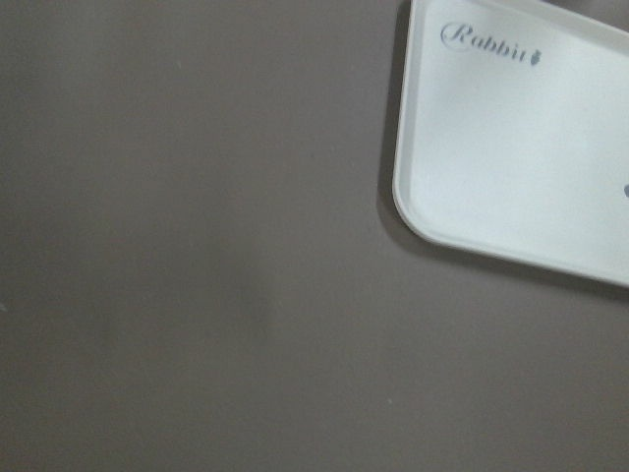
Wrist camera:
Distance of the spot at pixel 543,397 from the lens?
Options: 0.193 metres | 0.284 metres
0.284 metres

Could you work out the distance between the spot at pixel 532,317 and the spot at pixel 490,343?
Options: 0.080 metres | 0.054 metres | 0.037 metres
0.037 metres

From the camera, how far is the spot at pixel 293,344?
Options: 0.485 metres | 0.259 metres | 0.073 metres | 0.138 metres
0.259 metres

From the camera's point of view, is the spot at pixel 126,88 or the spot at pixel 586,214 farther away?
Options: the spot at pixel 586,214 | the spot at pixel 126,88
the spot at pixel 586,214

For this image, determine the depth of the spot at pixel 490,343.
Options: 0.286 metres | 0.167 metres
0.286 metres

